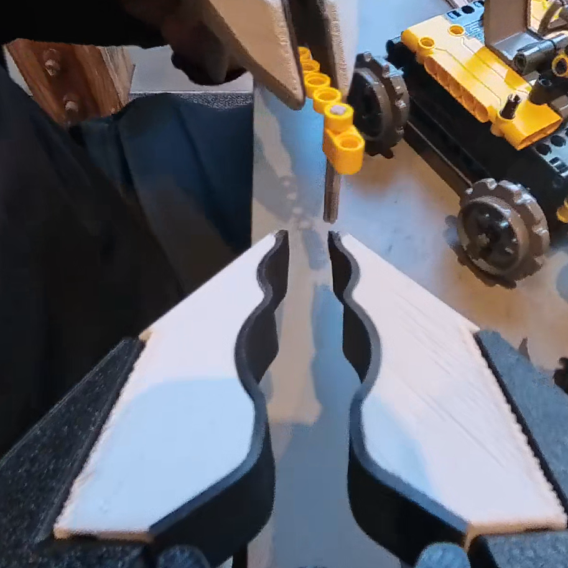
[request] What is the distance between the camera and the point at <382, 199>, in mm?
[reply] 217 mm.
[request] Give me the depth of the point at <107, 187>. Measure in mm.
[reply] 266 mm.
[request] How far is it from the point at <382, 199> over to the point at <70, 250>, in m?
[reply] 0.132 m.
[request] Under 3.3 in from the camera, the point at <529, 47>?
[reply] No.
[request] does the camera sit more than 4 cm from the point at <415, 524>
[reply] Yes.
